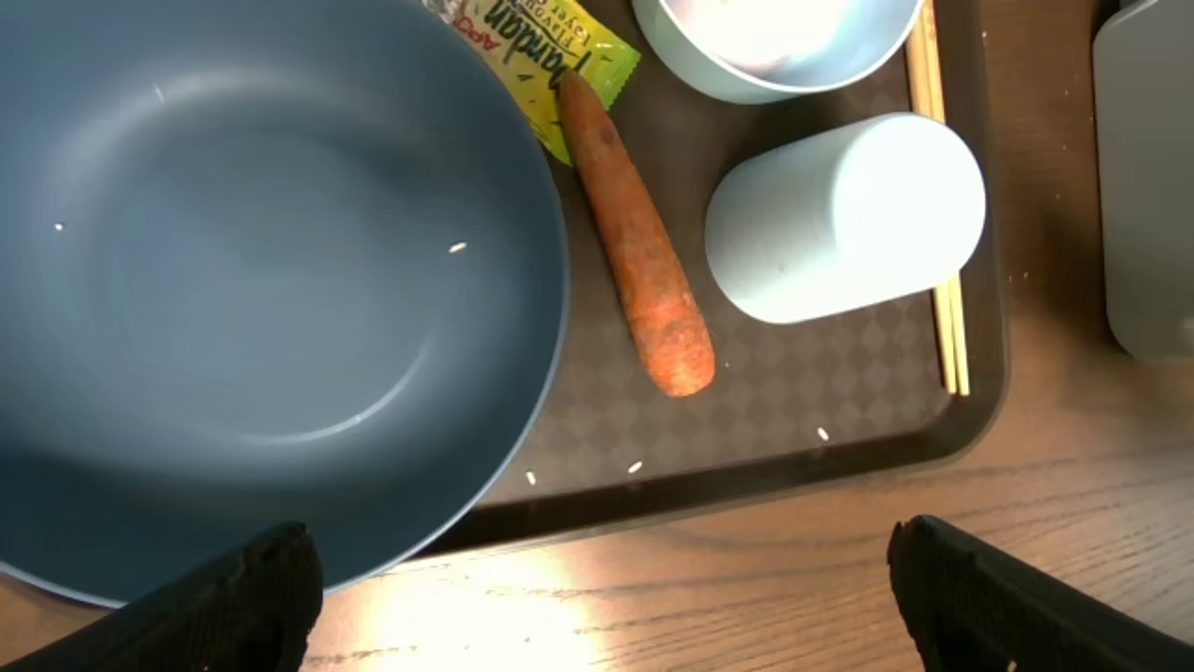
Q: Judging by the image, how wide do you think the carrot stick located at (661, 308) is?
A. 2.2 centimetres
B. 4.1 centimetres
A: A
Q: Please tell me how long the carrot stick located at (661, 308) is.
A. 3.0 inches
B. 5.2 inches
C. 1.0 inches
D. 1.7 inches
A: B
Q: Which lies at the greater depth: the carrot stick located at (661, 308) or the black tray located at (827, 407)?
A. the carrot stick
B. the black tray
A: B
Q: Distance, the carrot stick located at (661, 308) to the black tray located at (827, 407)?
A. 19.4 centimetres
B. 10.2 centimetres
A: B
